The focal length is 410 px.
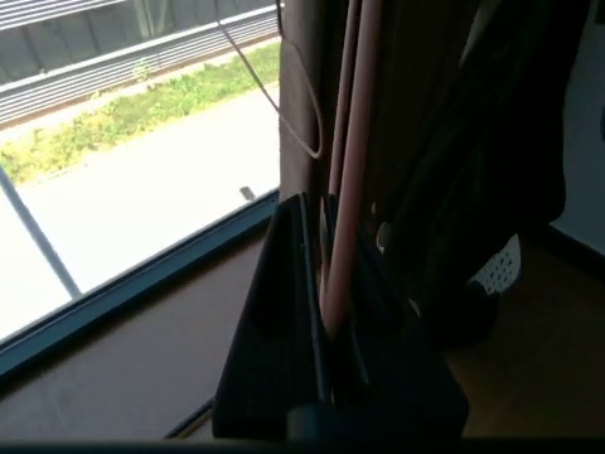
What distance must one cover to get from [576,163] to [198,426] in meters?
1.544

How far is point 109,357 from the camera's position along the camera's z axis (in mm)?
1244

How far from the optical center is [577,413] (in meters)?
1.246

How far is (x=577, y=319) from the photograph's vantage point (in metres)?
1.456

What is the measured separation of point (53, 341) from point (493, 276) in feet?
4.438

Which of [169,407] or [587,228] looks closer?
[169,407]

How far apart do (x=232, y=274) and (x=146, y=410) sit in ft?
1.725

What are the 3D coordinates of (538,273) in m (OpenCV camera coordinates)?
(0.900, 0.176, 1.612)

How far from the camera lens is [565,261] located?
5.461 ft

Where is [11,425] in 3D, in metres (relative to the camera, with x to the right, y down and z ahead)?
(-0.808, 0.552, 1.096)

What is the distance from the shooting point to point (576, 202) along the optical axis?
1.582 metres

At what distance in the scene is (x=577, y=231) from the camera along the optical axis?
1.634m

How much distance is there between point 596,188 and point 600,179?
0.038 m

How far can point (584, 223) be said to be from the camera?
1.602m

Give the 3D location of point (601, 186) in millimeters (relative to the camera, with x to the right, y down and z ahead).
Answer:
(1055, -145, 1497)

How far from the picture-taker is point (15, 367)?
1170 mm

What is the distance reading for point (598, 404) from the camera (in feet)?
4.149

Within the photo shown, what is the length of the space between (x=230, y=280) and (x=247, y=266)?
8.5 centimetres

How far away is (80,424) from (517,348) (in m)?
1.364
